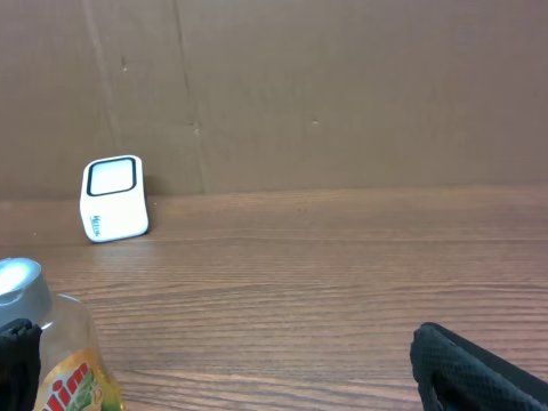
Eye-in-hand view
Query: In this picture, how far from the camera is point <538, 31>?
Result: Approx. 20.5 inches.
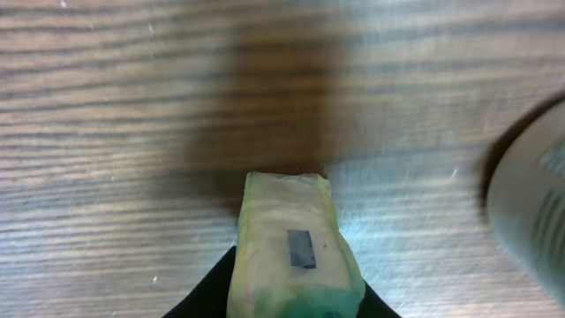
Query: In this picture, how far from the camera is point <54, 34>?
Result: Approx. 3.1 inches.
